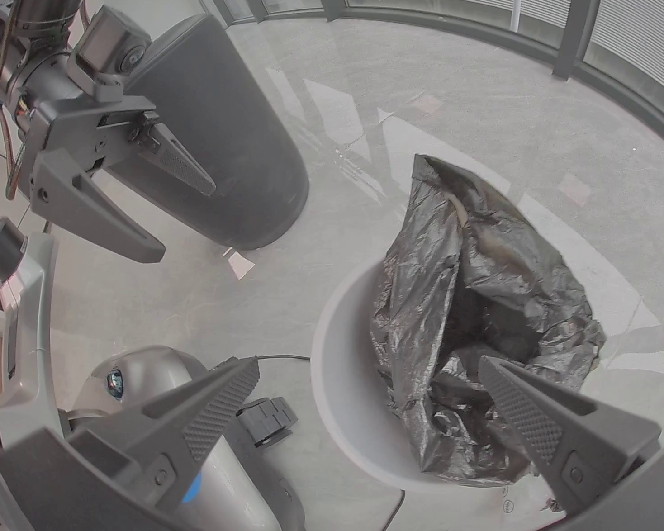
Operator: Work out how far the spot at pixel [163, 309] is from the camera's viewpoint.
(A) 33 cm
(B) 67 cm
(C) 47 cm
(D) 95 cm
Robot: B
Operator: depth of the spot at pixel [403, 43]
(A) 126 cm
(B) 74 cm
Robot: B
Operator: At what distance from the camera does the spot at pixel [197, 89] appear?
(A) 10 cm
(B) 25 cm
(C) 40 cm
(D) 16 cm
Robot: B
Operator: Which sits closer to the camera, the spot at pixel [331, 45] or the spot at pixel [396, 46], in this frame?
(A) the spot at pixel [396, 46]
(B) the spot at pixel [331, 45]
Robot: A
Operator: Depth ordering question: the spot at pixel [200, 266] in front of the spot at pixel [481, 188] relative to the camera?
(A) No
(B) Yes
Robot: A
